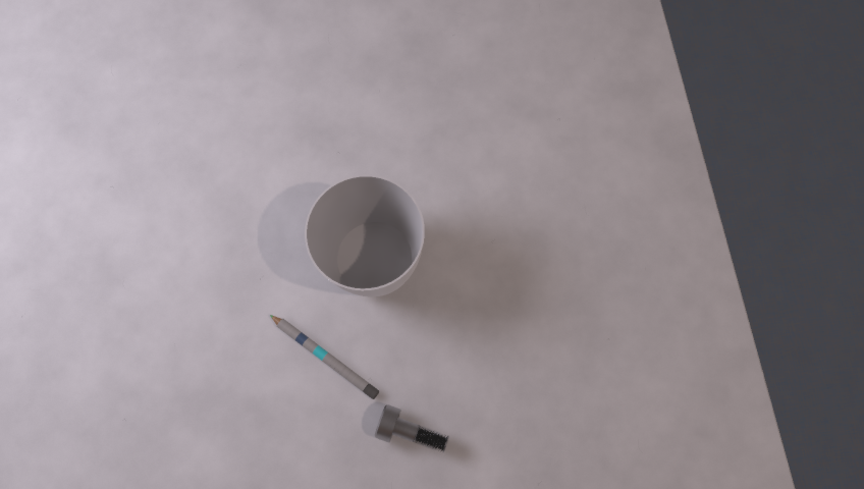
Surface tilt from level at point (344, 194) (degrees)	85
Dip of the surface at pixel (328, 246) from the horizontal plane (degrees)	81
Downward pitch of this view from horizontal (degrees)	76
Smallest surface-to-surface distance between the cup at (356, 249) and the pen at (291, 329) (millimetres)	57
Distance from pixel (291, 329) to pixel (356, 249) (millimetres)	96
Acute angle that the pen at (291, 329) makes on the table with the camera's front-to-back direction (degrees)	55
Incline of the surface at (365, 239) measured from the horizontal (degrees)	0
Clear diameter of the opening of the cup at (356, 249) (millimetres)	94
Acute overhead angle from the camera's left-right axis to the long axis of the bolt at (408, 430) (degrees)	19
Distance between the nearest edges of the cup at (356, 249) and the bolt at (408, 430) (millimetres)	96
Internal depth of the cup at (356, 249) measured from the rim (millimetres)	99
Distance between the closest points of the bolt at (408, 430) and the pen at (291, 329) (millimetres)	13
